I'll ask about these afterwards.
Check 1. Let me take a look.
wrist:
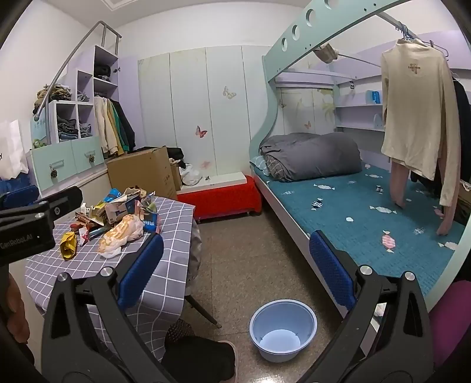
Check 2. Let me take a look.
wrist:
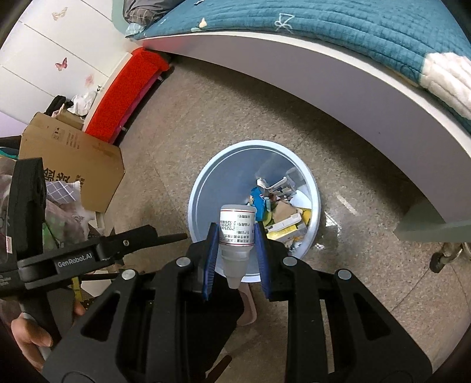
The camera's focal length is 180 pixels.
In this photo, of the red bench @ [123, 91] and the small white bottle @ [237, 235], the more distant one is the red bench.
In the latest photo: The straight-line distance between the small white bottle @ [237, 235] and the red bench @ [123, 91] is 1.42 meters.
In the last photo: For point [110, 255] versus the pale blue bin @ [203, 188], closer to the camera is point [110, 255].
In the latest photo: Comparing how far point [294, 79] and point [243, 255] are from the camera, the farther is point [294, 79].
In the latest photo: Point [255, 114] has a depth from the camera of 0.67 meters.
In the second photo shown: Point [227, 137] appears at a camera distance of 0.71 meters.
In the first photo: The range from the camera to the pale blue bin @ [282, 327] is 0.64 meters.
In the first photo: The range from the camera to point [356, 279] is 0.06 meters.
